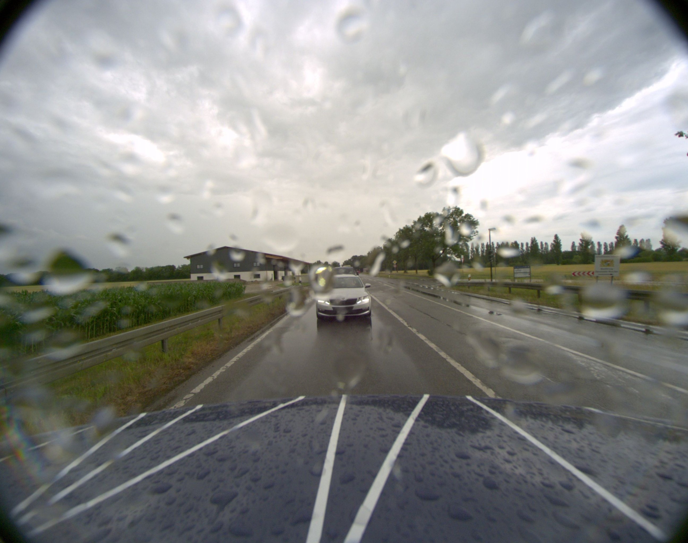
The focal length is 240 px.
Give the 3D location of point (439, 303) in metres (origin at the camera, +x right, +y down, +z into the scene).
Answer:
(4.36, 1.38, 11.24)

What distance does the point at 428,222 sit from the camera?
1816 inches

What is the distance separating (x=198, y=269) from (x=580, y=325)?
262 ft

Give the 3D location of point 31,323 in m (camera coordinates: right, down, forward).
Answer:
(-10.47, 1.65, 8.05)

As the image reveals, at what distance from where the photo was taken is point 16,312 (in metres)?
8.21

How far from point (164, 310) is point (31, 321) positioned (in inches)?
225

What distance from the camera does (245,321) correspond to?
7869 millimetres

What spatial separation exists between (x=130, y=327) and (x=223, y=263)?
63612 mm

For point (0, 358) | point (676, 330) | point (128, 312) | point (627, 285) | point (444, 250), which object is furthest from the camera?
point (444, 250)

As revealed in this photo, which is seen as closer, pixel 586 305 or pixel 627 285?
pixel 586 305

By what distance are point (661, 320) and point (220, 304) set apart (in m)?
22.1

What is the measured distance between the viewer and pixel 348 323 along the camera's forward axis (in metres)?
7.56

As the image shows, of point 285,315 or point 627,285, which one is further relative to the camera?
point 627,285

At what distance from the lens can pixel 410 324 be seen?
7229 millimetres

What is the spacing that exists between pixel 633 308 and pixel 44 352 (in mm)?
20550

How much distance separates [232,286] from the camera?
909 inches

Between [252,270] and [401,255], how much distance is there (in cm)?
4232

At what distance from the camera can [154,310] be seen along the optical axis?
42.5 ft

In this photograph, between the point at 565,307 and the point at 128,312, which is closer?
the point at 565,307

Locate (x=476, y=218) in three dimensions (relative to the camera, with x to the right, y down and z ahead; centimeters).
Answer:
(2299, -986, 4252)

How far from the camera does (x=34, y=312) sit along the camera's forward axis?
347 inches

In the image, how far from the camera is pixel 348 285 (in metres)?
9.59

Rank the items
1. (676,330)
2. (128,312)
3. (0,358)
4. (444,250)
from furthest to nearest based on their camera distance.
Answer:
(444,250), (128,312), (0,358), (676,330)
